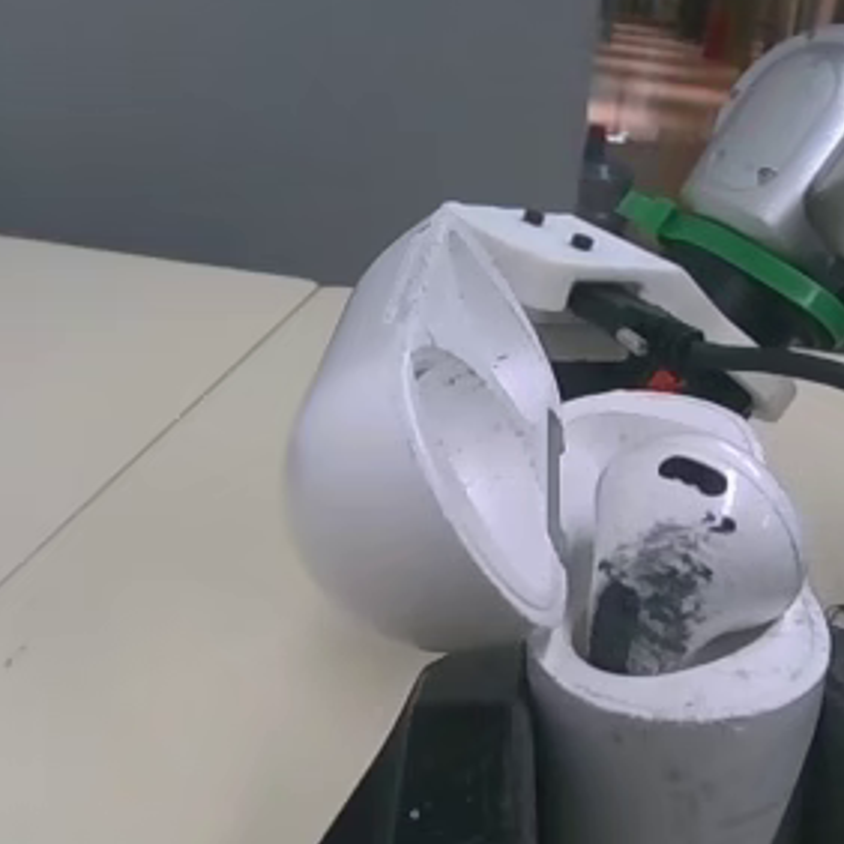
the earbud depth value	76mm
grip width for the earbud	14mm
